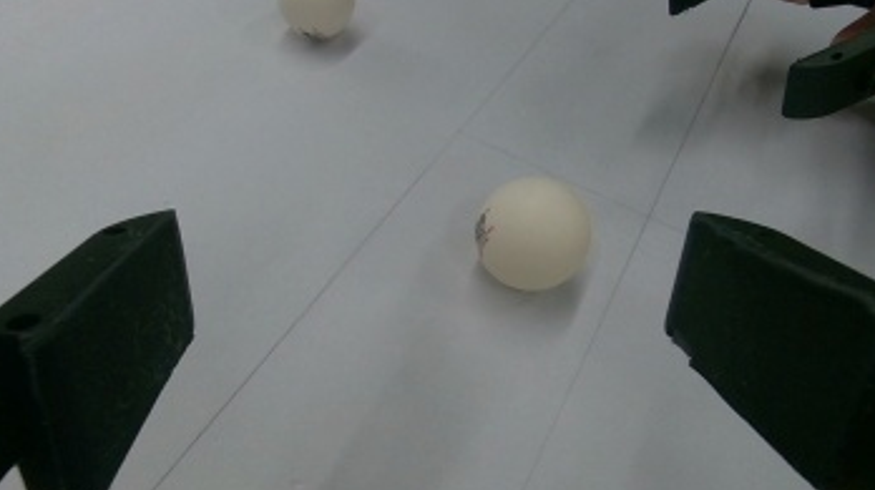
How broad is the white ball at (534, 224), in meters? 0.038 meters
